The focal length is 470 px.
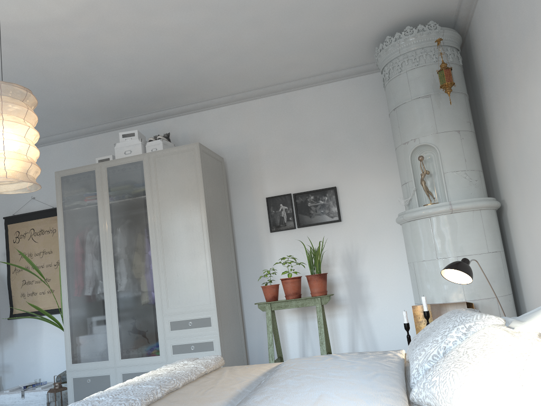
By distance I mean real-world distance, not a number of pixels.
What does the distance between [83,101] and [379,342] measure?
11.5 ft

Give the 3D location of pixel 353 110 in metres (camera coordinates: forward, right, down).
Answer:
(4.44, 0.78, -0.96)

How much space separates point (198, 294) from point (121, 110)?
2122 mm

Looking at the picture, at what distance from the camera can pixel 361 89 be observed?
4.44m

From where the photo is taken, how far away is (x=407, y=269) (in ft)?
13.6

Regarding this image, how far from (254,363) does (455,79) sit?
3009mm

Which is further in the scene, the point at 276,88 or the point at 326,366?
the point at 276,88

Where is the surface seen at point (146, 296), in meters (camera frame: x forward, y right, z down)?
(6.25, -1.66, 1.14)

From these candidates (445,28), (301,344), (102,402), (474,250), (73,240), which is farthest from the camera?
(73,240)

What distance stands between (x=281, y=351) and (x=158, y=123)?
265 centimetres

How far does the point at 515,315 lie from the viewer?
3.39 meters

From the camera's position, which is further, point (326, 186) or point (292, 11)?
point (326, 186)

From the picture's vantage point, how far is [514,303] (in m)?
3.43

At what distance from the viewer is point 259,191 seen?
4577 millimetres

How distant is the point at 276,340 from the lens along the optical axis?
4.02m

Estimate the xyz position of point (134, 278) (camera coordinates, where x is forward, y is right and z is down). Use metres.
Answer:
(6.50, -1.88, 0.93)

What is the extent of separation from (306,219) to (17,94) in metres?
2.66

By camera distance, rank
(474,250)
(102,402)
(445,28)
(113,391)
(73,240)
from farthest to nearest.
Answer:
(73,240)
(445,28)
(474,250)
(113,391)
(102,402)

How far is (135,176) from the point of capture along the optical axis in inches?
287

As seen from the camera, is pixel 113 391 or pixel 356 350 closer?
pixel 113 391

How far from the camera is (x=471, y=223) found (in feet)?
11.0

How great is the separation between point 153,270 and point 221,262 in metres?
0.57

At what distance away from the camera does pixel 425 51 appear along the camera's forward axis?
3.60 metres
